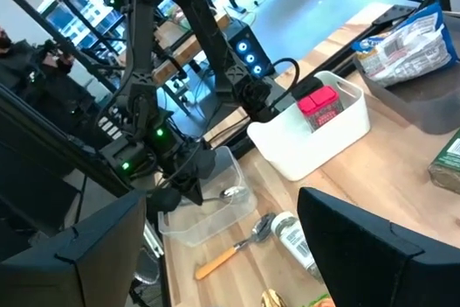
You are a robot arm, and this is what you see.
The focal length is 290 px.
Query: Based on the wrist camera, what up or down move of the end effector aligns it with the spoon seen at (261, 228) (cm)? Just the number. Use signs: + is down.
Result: 24.1
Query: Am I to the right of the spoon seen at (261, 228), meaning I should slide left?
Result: No
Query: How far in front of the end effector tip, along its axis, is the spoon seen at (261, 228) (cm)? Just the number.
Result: 32.9
